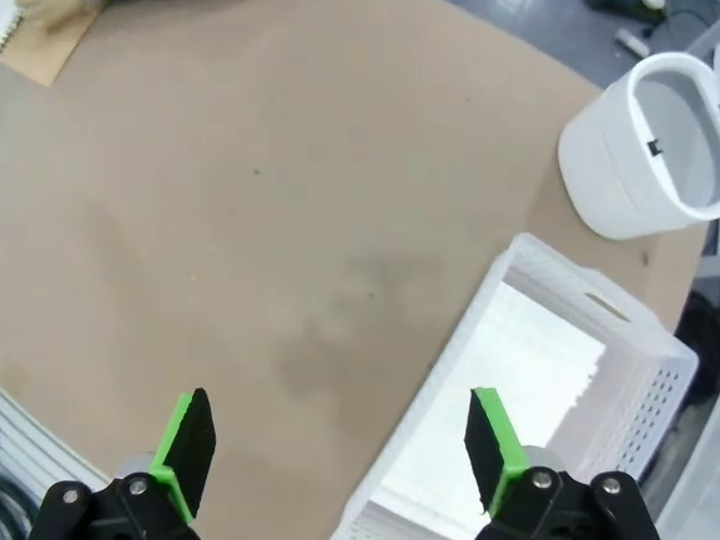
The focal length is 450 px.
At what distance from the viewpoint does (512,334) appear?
39.0cm

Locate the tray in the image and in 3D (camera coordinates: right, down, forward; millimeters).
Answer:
(595, 308), at (208, 34, 362)

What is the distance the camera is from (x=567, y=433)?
38.5cm

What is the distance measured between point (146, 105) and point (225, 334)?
245 millimetres

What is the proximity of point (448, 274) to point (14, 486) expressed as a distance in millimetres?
718

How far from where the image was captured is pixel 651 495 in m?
1.227

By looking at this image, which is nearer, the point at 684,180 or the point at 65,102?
the point at 684,180

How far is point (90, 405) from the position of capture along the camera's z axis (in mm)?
385

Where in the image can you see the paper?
(515, 388)

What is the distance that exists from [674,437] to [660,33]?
154.7cm

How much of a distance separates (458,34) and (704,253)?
1492mm

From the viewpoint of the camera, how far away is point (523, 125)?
1.324 ft

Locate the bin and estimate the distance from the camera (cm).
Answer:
[654, 146], 26.9 cm

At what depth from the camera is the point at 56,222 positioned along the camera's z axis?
39.5 cm

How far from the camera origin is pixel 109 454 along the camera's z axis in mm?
382

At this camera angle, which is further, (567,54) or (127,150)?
(567,54)

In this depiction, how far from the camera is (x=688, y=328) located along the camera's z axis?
1255mm

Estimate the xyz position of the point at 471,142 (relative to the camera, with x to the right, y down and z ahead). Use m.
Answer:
(0.103, -0.118, 0.402)

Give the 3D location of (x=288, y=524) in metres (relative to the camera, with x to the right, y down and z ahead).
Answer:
(-0.066, 0.242, 0.380)

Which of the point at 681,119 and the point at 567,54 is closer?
the point at 681,119
